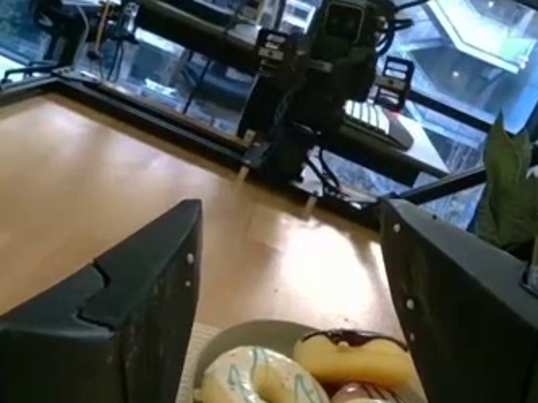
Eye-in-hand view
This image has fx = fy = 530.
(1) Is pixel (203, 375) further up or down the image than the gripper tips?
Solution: In the image, pixel (203, 375) appears further down.
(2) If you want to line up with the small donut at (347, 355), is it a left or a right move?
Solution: That's right.
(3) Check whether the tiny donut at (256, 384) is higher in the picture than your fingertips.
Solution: No.
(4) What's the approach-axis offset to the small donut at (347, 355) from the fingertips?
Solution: Approximately 0.179 m.
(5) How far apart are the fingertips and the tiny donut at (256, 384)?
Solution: About 0.249 m from the tiny donut at (256, 384).
